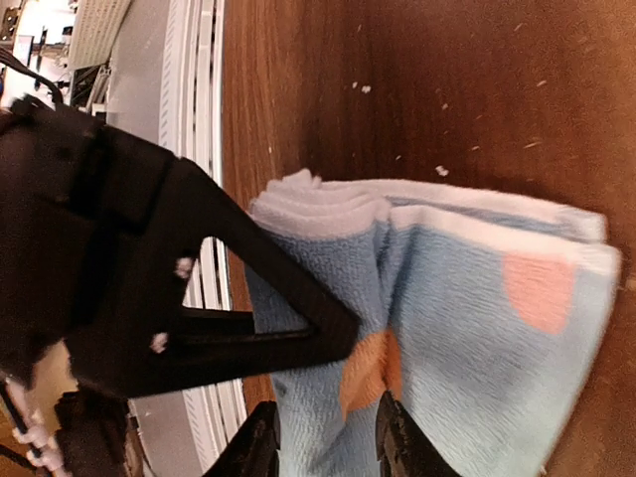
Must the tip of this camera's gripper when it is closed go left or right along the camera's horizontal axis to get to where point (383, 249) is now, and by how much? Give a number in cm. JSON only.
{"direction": "right", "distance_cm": 1.9}

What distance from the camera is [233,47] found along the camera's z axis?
21.5cm

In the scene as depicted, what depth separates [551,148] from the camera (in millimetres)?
89

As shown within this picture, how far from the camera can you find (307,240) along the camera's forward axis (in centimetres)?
10.3

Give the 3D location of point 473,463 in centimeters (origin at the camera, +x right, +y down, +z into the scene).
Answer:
(6.0, 9.1, 10.4)

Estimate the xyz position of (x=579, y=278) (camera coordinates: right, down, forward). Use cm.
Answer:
(7.9, 1.3, 8.2)

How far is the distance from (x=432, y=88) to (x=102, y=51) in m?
0.80

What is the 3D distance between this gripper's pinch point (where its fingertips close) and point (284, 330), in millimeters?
31

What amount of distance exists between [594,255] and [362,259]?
0.248 ft

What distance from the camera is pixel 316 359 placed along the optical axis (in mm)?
104

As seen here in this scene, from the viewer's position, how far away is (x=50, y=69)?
2063 mm

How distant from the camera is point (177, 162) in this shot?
0.07 m

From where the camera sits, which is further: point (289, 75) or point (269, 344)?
point (289, 75)

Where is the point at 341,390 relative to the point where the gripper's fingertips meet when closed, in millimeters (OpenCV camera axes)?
(5, 0, 19)

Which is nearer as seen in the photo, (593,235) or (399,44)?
(593,235)

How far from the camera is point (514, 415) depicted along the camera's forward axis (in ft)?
0.32

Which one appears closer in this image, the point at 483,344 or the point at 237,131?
the point at 483,344

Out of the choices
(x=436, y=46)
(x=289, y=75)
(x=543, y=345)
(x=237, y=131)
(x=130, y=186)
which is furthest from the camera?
(x=237, y=131)

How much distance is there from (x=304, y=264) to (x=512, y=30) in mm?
110

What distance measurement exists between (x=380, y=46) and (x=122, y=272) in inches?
5.18

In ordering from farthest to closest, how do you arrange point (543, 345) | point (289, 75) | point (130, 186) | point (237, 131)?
point (237, 131) → point (289, 75) → point (543, 345) → point (130, 186)

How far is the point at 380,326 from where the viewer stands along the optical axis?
11.8 cm

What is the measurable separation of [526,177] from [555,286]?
3.7 centimetres

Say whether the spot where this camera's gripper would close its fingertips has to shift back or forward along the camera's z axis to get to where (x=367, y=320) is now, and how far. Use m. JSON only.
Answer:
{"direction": "forward", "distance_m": 0.022}

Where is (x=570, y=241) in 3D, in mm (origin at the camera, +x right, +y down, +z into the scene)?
(75, 2, 83)

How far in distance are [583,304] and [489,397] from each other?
46 millimetres

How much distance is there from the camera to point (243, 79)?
0.20 m
